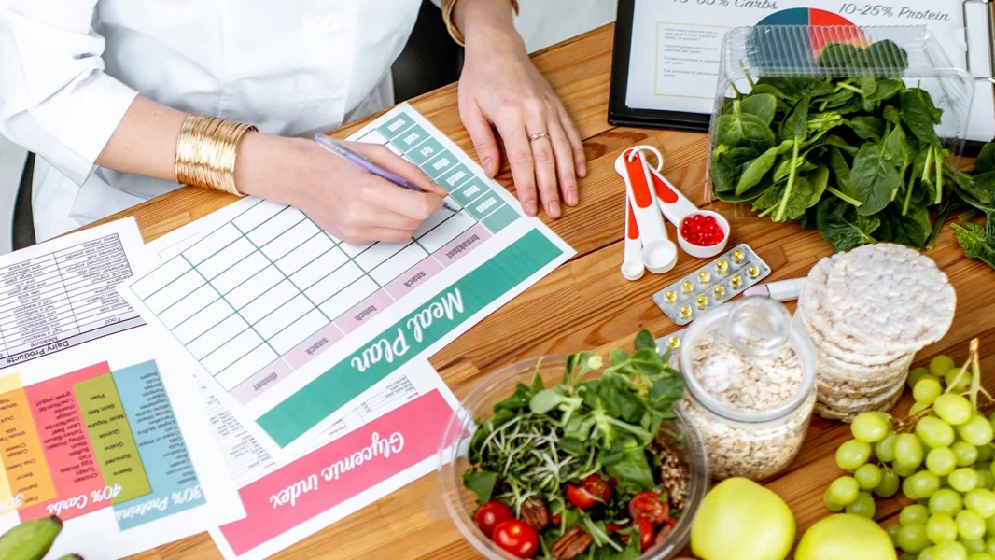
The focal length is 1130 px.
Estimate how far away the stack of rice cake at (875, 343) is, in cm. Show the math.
Opposite edges: (875, 243), (875, 410)
Physical size ~ 12.3 cm
Size in the image = 410 - 243 = 167 px
Distance = focal length * physical size / size in the image = 1130 * 12.3 / 167 = 83.2 cm
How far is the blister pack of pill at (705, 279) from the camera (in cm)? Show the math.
Opposite edges: (664, 313), (760, 257)
Physical size ~ 10.0 cm
Size in the image = sqrt((760 - 664)**2 + (313 - 257)**2) = 111 px
Distance = focal length * physical size / size in the image = 1130 * 10.0 / 111 = 101.8 cm
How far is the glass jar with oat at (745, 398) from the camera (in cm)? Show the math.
Opposite edges: (755, 295), (755, 480)
Physical size ~ 13.3 cm
Size in the image = 480 - 295 = 185 px
Distance = focal length * physical size / size in the image = 1130 * 13.3 / 185 = 81.2 cm
